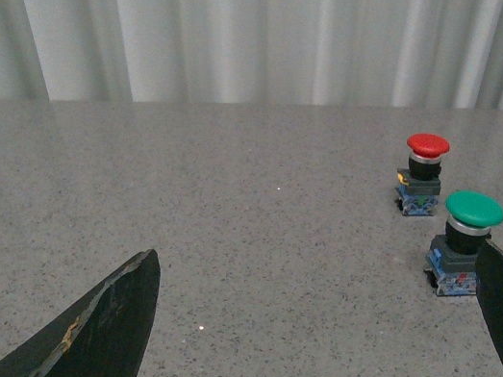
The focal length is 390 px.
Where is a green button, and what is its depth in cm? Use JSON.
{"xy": [475, 210], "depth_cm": 26.7}
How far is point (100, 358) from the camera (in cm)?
7.2
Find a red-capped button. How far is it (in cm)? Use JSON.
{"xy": [426, 145], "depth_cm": 35.5}
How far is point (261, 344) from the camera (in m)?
0.255
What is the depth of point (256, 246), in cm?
34.2
